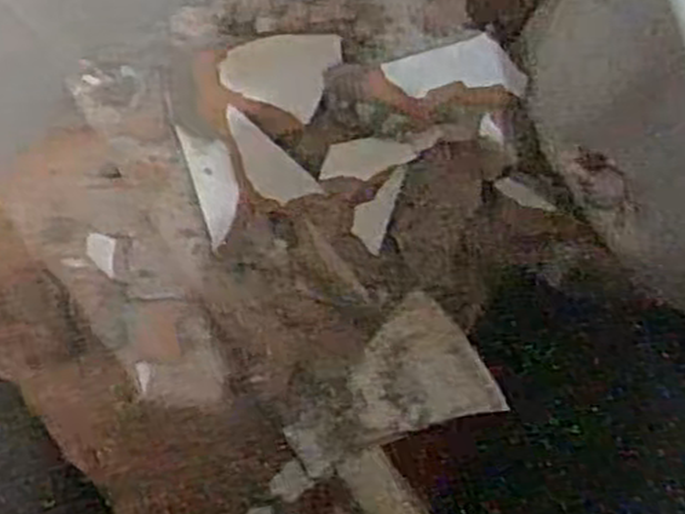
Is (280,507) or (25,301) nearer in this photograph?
(280,507)

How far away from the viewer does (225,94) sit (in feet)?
2.219

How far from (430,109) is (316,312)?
0.173 meters

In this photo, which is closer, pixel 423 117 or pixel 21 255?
pixel 423 117

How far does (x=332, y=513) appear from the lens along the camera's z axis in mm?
512

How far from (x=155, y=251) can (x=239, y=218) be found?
0.375 ft

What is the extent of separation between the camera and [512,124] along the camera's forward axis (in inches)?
28.28

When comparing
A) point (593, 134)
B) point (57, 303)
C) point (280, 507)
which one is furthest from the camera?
point (57, 303)

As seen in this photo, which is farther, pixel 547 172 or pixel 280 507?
pixel 547 172

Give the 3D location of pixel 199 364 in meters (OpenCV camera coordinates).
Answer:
(-0.115, 0.086, 0.777)

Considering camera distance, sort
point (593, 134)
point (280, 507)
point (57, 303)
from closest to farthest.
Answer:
point (280, 507) < point (593, 134) < point (57, 303)

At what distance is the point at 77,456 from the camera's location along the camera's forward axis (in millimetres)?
802

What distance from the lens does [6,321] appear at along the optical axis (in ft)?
2.636

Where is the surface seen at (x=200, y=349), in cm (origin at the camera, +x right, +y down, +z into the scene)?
(-11.4, 7.4, 77.6)

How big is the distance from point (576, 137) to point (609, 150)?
0.136ft

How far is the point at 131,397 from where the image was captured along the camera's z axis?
0.793m

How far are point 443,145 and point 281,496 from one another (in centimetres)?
30.8

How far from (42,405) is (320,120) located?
334 millimetres

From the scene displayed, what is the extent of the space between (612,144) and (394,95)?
0.160 m

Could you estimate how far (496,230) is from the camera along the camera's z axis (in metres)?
0.731

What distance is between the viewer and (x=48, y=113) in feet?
2.596

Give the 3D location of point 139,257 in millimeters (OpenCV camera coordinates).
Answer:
(-165, 0, 788)

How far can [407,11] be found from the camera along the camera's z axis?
2.365ft
